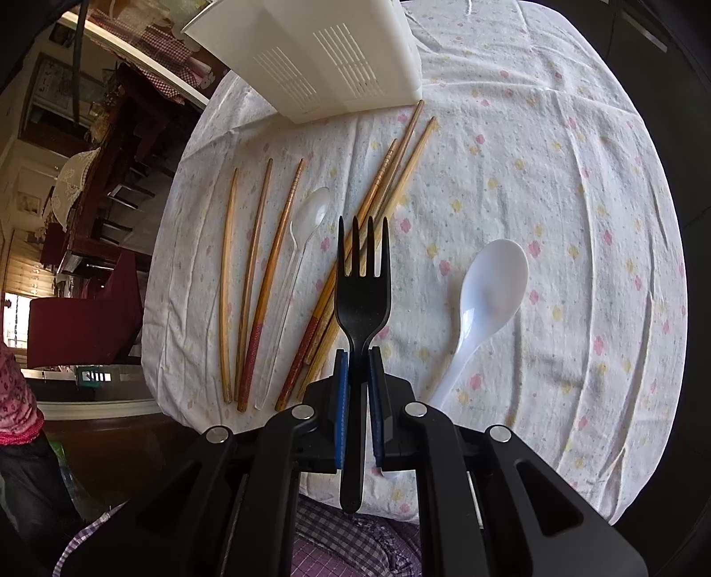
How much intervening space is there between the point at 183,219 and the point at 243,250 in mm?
140

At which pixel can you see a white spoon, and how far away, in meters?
(485, 293), 0.151 meters

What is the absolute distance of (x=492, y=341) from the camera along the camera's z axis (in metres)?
0.15

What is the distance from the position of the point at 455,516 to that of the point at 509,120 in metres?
0.24

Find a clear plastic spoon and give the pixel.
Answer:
(307, 222)

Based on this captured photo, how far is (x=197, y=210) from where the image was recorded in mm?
282

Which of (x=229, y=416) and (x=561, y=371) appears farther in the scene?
(x=229, y=416)

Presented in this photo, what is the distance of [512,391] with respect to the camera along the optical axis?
0.447ft

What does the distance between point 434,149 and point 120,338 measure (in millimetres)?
1394

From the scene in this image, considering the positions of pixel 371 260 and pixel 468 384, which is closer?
pixel 371 260

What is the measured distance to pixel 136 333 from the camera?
38.55 inches

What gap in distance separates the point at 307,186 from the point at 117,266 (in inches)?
58.11

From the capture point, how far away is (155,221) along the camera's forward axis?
1786mm

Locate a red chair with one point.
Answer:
(80, 324)

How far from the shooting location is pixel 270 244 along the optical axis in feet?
0.74

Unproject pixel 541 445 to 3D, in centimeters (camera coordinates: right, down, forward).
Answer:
(11.7, 9.5, 12.0)

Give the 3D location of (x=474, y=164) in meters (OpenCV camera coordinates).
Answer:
(0.085, -0.091, 0.164)

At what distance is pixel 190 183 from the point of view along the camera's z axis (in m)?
0.31

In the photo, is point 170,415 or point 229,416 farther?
point 170,415

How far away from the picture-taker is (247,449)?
0.207 feet

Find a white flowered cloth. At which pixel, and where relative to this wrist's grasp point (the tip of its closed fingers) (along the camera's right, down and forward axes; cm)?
(556, 187), offset (13.7, -10.9, 0.9)
